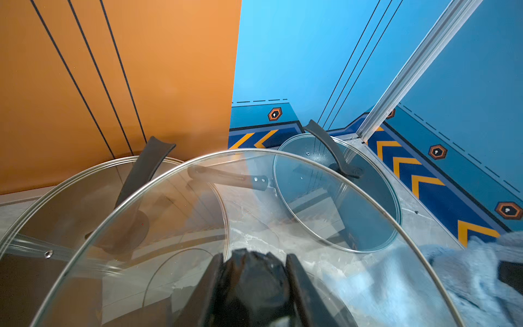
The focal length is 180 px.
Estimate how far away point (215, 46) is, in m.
0.34
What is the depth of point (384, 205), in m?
0.45
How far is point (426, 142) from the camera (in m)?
0.60
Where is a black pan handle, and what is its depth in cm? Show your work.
Position in the image: (313, 127)
Endpoints: (309, 122), (353, 177)
Apparent size = sqrt((353 - 309)**2 + (177 - 122)**2) = 70 px
Real size ~ 14.7 cm
Depth = focal length * real size / apparent size = 180 * 14.7 / 70 = 37.8 cm
